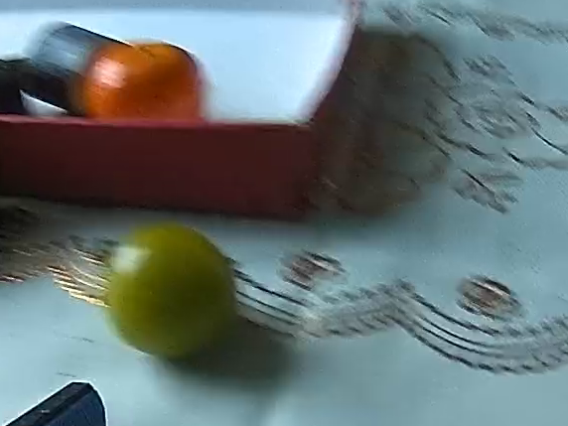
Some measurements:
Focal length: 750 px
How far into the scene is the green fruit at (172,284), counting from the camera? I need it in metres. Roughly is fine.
0.17

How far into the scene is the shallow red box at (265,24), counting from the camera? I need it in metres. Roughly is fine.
0.37

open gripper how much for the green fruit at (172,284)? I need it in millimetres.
32

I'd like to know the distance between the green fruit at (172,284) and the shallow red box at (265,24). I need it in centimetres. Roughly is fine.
23

